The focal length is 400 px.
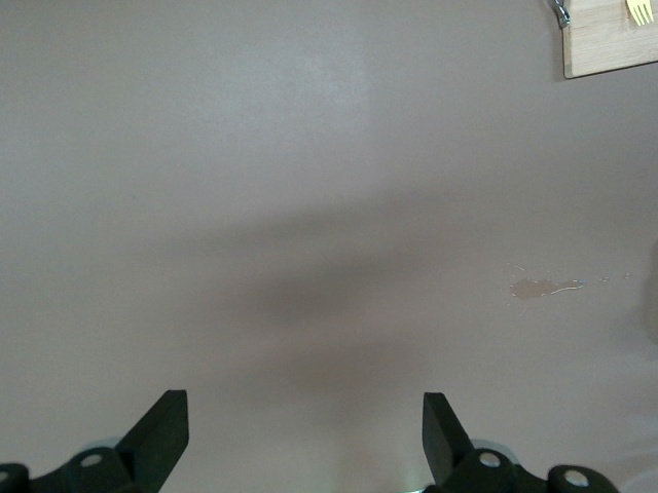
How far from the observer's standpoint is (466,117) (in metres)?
0.508

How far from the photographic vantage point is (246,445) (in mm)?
619

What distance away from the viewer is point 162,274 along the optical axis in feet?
1.760

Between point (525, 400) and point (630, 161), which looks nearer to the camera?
point (630, 161)

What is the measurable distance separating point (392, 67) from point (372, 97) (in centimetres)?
4.2

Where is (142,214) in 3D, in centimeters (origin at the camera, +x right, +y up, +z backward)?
(-24.5, 4.8, -51.3)

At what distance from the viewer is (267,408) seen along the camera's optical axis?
1.980 feet

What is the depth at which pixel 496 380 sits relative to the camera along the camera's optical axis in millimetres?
618

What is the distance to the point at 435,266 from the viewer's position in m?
0.560

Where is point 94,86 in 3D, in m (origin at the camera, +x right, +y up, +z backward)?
(-0.283, 0.195, -0.469)

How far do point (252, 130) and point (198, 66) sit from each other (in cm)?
9.5

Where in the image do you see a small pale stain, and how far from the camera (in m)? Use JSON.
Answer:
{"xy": [545, 289], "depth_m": 0.581}

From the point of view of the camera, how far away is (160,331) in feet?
1.832

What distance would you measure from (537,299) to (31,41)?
72.9cm

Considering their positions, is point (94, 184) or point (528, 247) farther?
point (528, 247)

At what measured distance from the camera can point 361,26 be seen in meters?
0.471

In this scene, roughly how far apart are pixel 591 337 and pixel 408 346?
0.942 feet

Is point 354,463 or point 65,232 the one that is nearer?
point 65,232
